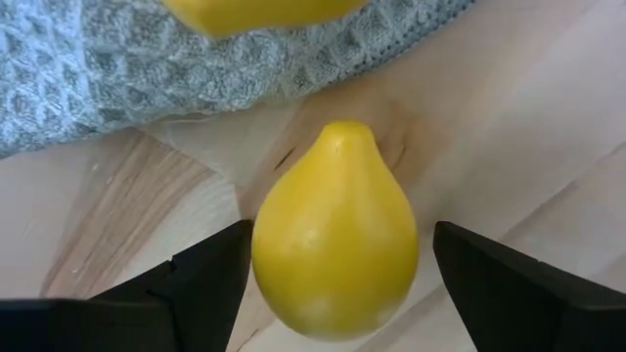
Query: How wide is the yellow lemon at (335, 235), for grasping purposes? Report lengths in millimeters. No need to be exact. Digits only.
Result: 49
Query: In this picture, how far from the camera is the yellow lemon at (335, 235)? Report lengths in millimeters. No need to be exact. Digits only.
Result: 82
